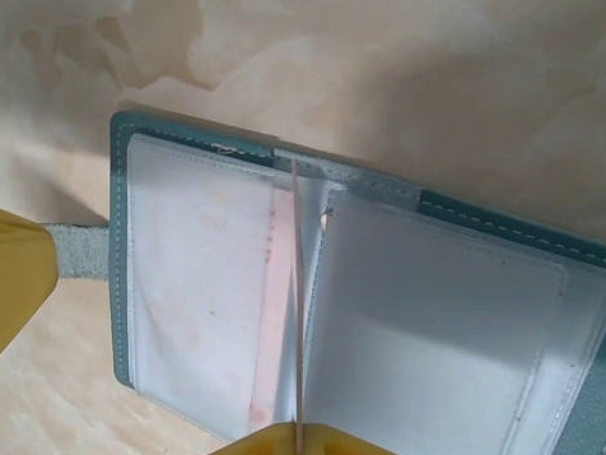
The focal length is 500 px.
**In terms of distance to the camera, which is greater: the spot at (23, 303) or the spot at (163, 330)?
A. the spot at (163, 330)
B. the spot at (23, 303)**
A. the spot at (163, 330)

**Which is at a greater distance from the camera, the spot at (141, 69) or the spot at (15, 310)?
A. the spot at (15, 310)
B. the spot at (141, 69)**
B. the spot at (141, 69)

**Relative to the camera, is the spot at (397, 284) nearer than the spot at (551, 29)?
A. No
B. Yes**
A. No

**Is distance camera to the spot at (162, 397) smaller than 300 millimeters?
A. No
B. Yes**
B. Yes

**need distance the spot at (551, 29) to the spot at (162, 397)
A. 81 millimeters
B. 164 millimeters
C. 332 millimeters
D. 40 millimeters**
B. 164 millimeters

